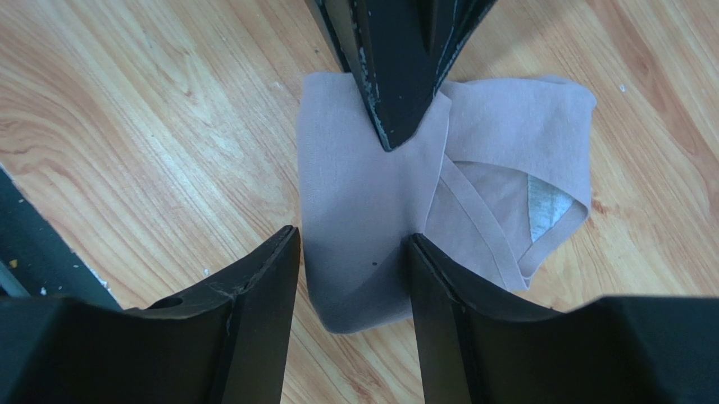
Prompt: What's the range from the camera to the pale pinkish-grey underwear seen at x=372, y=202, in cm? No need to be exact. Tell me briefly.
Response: The pale pinkish-grey underwear seen at x=372, y=202 sits about 13 centimeters away.

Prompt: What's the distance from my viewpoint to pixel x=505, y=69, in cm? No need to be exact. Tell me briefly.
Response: 17 centimeters or so.

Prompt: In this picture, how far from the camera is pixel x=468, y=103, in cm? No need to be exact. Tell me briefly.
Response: It's roughly 17 centimeters from the lens.

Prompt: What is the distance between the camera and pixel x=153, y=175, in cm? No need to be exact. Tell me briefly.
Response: Close to 16 centimeters.

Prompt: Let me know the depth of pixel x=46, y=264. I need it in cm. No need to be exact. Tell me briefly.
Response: Somewhere near 17 centimeters.

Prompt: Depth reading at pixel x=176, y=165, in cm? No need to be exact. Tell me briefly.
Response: I'd estimate 16 centimeters.

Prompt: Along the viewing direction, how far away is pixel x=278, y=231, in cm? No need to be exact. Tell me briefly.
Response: I'd estimate 15 centimeters.

